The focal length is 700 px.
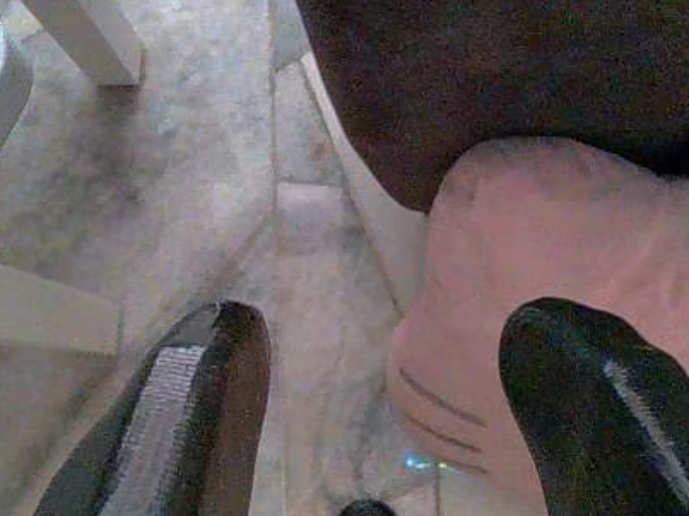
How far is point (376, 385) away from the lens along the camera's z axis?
66.7 centimetres

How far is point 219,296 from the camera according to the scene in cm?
69.7

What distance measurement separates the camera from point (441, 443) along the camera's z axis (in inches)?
21.68

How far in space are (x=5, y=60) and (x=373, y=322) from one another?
17.02 inches

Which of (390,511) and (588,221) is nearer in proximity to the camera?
(588,221)

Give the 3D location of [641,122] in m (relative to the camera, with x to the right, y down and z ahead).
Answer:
(0.158, -0.072, 0.372)

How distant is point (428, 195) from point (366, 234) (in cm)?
21.5

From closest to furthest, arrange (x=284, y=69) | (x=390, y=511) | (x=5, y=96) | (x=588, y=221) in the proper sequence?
(x=5, y=96), (x=588, y=221), (x=390, y=511), (x=284, y=69)

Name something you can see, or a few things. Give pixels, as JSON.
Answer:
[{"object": "pillow", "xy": [645, 318]}]

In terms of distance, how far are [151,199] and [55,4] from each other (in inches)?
8.15

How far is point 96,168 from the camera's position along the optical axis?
73.6cm

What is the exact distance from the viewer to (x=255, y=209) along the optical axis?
71.6 cm

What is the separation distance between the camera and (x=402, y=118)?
1.223 feet

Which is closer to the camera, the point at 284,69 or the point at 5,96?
the point at 5,96

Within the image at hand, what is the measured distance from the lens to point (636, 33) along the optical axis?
285 millimetres

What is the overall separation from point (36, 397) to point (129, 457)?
2.288ft

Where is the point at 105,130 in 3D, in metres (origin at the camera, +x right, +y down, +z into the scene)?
(-0.255, -0.136, 0.744)

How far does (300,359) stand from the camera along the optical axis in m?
0.678
